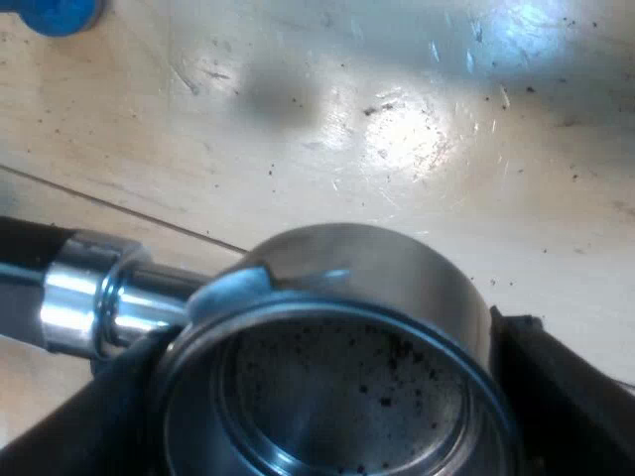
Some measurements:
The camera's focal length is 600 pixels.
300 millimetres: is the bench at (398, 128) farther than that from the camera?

No

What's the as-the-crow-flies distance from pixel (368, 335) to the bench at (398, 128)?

142 millimetres

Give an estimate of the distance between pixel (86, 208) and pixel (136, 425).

252 millimetres

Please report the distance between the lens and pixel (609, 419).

77 millimetres

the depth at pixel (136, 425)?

92 millimetres

